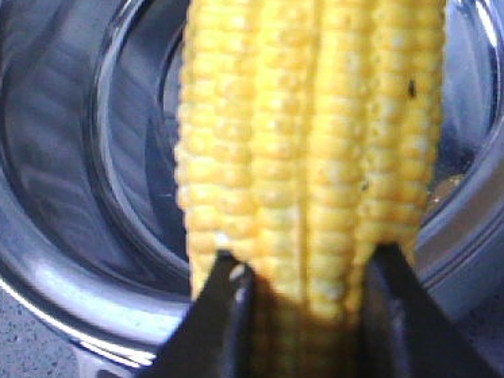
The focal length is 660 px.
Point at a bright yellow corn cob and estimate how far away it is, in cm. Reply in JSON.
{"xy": [310, 100], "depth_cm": 10.6}
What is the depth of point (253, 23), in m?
0.108
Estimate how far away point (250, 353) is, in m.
0.100
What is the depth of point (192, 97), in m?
0.112
